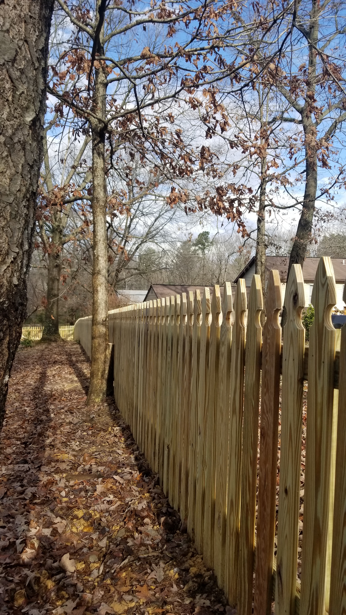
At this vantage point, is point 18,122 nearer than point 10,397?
Yes

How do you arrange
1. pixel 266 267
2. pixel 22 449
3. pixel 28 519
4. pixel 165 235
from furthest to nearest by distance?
1. pixel 165 235
2. pixel 266 267
3. pixel 22 449
4. pixel 28 519

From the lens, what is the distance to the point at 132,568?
2.88 meters

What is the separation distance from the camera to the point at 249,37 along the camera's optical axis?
6461 millimetres

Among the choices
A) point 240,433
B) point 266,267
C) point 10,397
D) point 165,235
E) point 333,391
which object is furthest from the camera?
point 165,235

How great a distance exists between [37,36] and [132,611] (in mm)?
3167

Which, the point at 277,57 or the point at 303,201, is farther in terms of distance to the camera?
the point at 303,201

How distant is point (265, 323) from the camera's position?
1.93 meters

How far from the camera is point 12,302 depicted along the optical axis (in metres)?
1.70

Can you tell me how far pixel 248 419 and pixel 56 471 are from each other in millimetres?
3343

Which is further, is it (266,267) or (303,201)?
(266,267)

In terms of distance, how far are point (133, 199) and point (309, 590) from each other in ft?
55.6

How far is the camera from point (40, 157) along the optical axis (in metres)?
1.87

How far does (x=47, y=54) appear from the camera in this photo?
1890 mm

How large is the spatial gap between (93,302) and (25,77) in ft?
20.5

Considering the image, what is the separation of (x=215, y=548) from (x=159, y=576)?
549 millimetres

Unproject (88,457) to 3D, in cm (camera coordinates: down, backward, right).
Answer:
(187, -500, -106)

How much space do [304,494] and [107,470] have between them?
3486 millimetres

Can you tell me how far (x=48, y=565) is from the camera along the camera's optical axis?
294cm

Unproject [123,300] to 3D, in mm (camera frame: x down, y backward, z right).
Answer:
(-710, -38375, -4749)

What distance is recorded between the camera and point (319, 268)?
155 centimetres

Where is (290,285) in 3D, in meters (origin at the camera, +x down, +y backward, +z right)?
(-0.09, -1.69, 0.50)

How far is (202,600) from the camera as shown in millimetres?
2434
